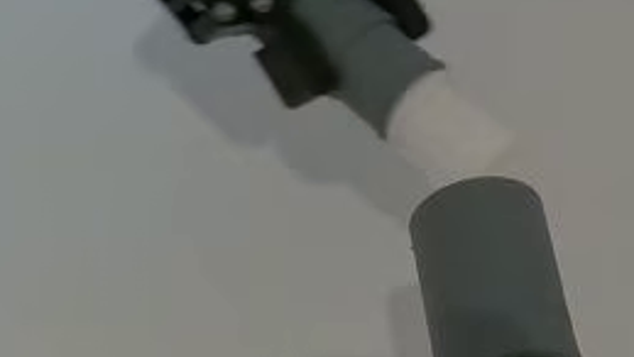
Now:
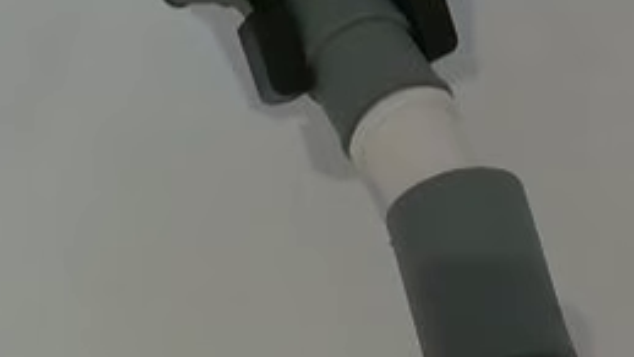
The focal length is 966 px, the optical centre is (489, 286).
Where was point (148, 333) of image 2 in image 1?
out of view
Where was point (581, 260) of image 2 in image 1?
hidden
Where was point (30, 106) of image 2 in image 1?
out of view
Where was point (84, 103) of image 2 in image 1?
out of view
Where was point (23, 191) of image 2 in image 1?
out of view
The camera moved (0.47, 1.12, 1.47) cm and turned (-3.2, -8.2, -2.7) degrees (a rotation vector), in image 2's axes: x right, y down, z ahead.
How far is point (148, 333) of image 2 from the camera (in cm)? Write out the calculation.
In image 1: out of view, so can't triangulate
Depth: about 24.3 cm
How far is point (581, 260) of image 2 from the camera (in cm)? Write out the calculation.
In image 1: hidden, so can't triangulate
Depth: about 29.5 cm
